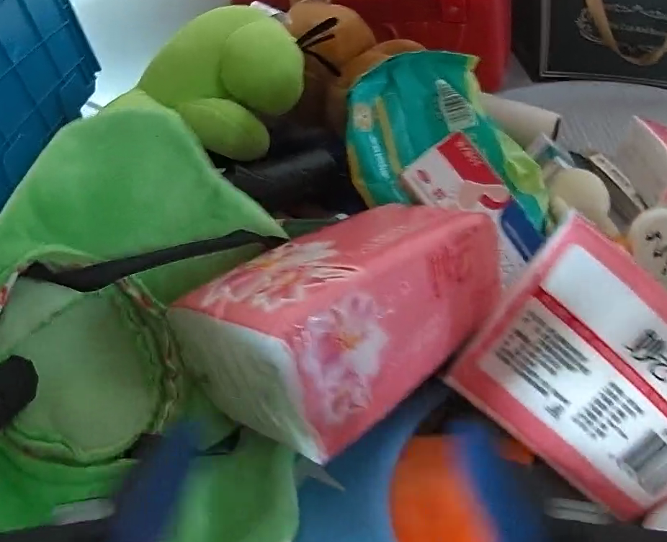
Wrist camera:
What is the depth value of pixel (186,212) (mm)?
180
Guess how far pixel (99,199) is from the lens. (in mm)
160
Estimate the distance from the camera to pixel (415,411). (in mm)
174
For this image, determine the depth of pixel (623,349). (in mm)
132
Which is nearer in depth, pixel (476,142) or pixel (45,21)?
pixel (476,142)
